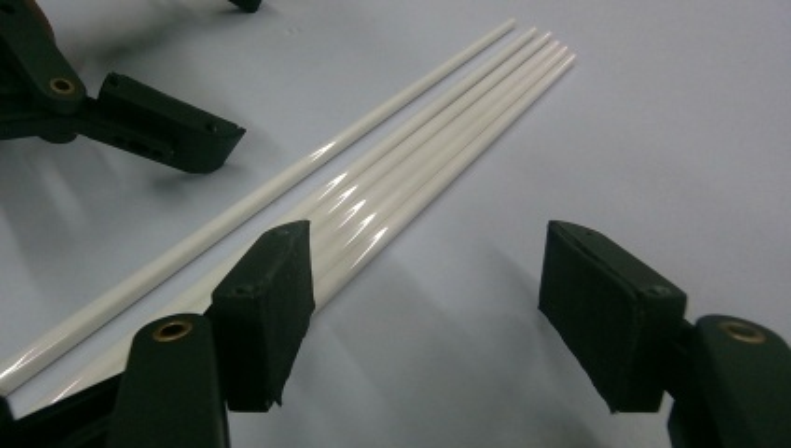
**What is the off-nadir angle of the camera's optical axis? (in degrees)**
30°

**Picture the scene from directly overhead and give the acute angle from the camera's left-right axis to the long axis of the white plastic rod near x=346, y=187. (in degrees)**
41°

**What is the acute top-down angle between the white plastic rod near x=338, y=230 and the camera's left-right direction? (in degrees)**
44°

